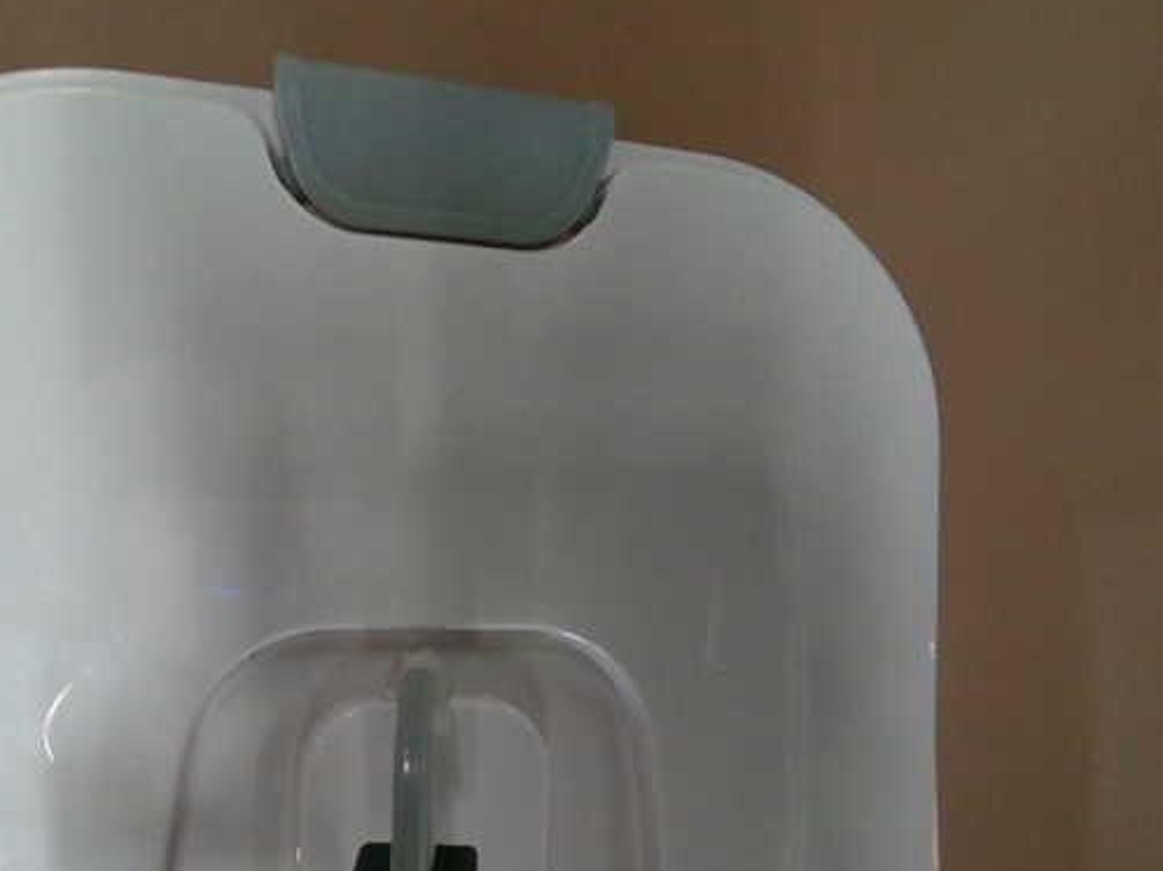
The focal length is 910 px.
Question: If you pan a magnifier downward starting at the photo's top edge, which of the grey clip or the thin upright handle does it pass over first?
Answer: The grey clip

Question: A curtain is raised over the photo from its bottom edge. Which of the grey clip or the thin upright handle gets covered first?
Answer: The thin upright handle

